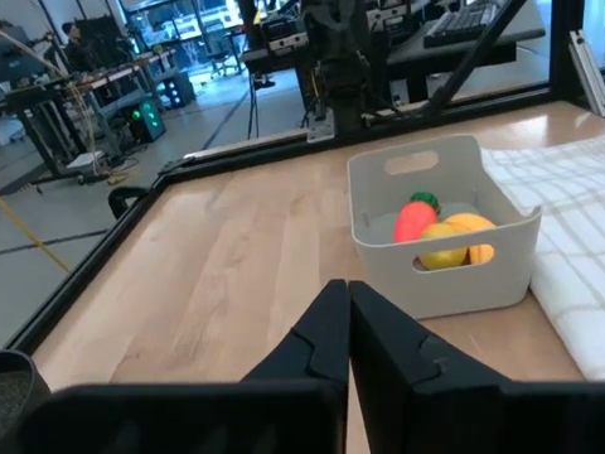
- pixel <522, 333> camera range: 0.288m
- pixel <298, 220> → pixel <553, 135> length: 0.370m
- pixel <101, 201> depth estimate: 3.451m
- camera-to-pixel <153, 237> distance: 0.589m
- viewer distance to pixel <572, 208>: 0.369m
